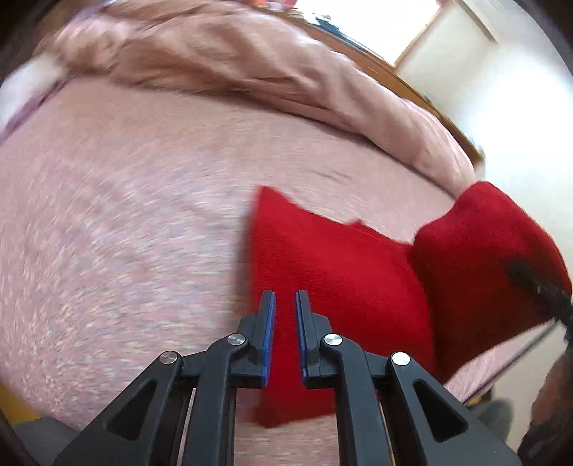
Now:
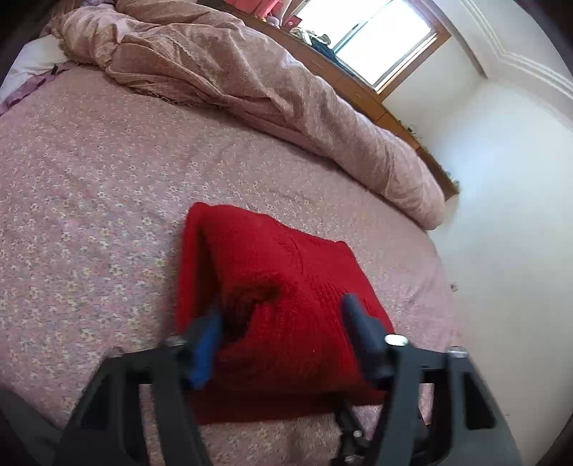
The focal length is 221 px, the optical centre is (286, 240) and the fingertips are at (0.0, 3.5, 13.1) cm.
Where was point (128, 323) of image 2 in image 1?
[178, 328]
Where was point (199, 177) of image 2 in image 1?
[233, 164]
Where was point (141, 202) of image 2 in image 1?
[176, 196]
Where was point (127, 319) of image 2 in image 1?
[177, 325]
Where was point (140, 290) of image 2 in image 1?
[188, 290]
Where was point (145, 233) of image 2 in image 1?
[186, 229]
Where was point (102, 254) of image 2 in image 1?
[140, 257]
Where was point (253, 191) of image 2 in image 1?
[292, 173]
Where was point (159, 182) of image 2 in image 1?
[192, 173]
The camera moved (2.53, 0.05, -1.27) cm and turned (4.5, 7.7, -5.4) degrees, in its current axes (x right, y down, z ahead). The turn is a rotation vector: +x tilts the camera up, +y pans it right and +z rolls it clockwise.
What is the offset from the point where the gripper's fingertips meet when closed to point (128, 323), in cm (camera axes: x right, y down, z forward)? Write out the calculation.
In image 1: (178, 328)
Lens distortion: too large to triangulate
Estimated depth: about 14.4 cm
Right of the camera: about -13.7 cm
Down from the camera: about 7.1 cm
From the fingertips = (right, down, depth) - fingertips = (-13.7, 7.1, 14.4) - (0.0, 3.5, 13.1) = (-13.7, 3.6, 1.3) cm
Between the fingers? no
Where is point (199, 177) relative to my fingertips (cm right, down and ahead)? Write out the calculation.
In image 1: (233, 164)
Lens distortion: too large to triangulate
Estimated depth: about 29.3 cm
Right of the camera: about -12.7 cm
Down from the camera: about -9.1 cm
From the fingertips = (right, down, depth) - fingertips = (-12.7, -9.1, 29.3) - (0.0, 3.5, 13.1) = (-12.7, -12.6, 16.2) cm
Between the fingers? no
